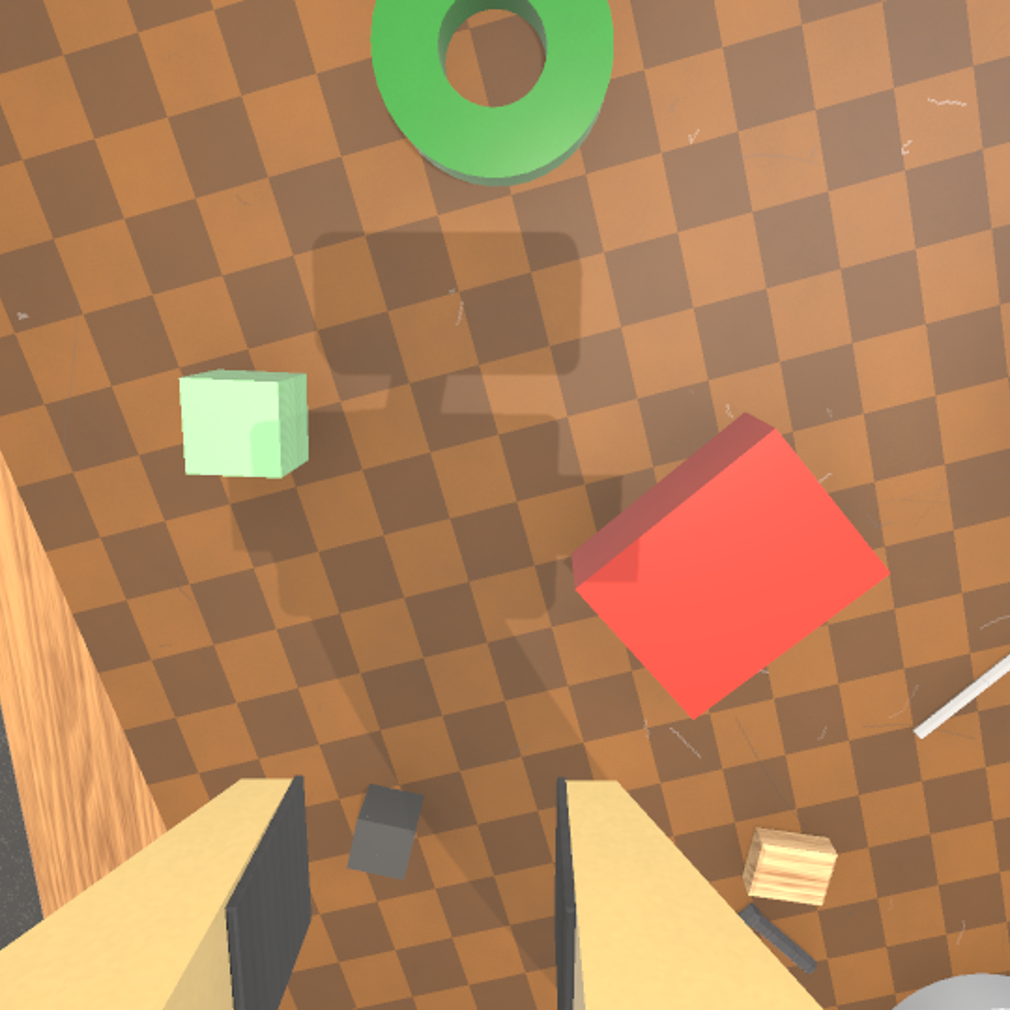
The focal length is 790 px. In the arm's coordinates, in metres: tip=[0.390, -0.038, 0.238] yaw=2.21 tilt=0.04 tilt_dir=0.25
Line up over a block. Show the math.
Block: at (724, 565)
Spot straight below the gripper: (509, 466)
Offset right in the picture ≈ 0.070 m
Offset up in the picture ≈ -0.023 m
Picture right, in the arm's axes = (cos(yaw), sin(yaw)) = (cos(2.21), sin(2.21)) = (-0.597, 0.803)
Picture up, in the arm's axes = (-sin(yaw), cos(yaw)) = (-0.803, -0.597)
Move = offset right · picture right + offset up · picture up = 0.070 · (-0.597, 0.803) + (-0.023) · (-0.803, -0.597) = (-0.023, 0.070) m
New position = tip + move = (0.390, -0.038) + (-0.023, 0.070) = (0.367, 0.032) m
Length of the move = √((-0.023)² + 0.070²) = 0.074 m
Lined up before moving (within 0.02 m)? 0.074 ≥ 0.02, so no
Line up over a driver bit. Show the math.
Driver bit: at (971, 691)
Spot straight below the gripper: (509, 466)
Offset right in the picture ≈ 0.175 m
Offset up in the picture ≈ -0.084 m
Picture right, in the arm's axes = (cos(yaw), sin(yaw)) = (cos(2.21), sin(2.21)) = (-0.597, 0.803)
Picture up, in the arm's axes = (-sin(yaw), cos(yaw)) = (-0.803, -0.597)
Move = offset right · picture right + offset up · picture up = 0.175 · (-0.597, 0.803) + (-0.084) · (-0.803, -0.597) = (-0.037, 0.191) m
New position = tip + move = (0.390, -0.038) + (-0.037, 0.191) = (0.353, 0.153) m
Length of the move = √((-0.037)² + 0.191²) = 0.195 m
Lined up before moving (within 0.02 m)? 0.195 ≥ 0.02, so no
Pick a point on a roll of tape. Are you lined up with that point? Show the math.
Roll of tape: at (492, 133)
Spot straight below the gripper: (509, 466)
Offset right in the picture ≈ -0.004 m
Offset up in the picture ≈ 0.105 m
Picture right, in the arm's axes = (cos(yaw), sin(yaw)) = (cos(2.21), sin(2.21)) = (-0.597, 0.803)
Picture up, in the arm's axes = (-sin(yaw), cos(yaw)) = (-0.803, -0.597)
Move = offset right · picture right + offset up · picture up = -0.004 · (-0.597, 0.803) + 0.105 · (-0.803, -0.597) = (-0.082, -0.066) m
New position = tip + move = (0.390, -0.038) + (-0.082, -0.066) = (0.308, -0.104) m
Length of the move = √((-0.082)² + (-0.066)²) = 0.105 m
Lined up (within 0.02 m)? 0.105 ≥ 0.02, so no
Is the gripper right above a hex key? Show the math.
Hex key: at (777, 937)
Spot straight below the gripper: (509, 466)
Offset right in the picture ≈ 0.110 m
Offset up in the picture ≈ -0.195 m
Picture right, in the arm's axes = (cos(yaw), sin(yaw)) = (cos(2.21), sin(2.21)) = (-0.597, 0.803)
Picture up, in the arm's axes = (-sin(yaw), cos(yaw)) = (-0.803, -0.597)
Move = offset right · picture right + offset up · picture up = 0.110 · (-0.597, 0.803) + (-0.195) · (-0.803, -0.597) = (0.091, 0.205) m
New position = tip + move = (0.390, -0.038) + (0.091, 0.205) = (0.481, 0.167) m
Length of the move = √(0.091² + 0.205²) = 0.224 m
Lined up (within 0.02 m)? 0.224 ≥ 0.02, so no
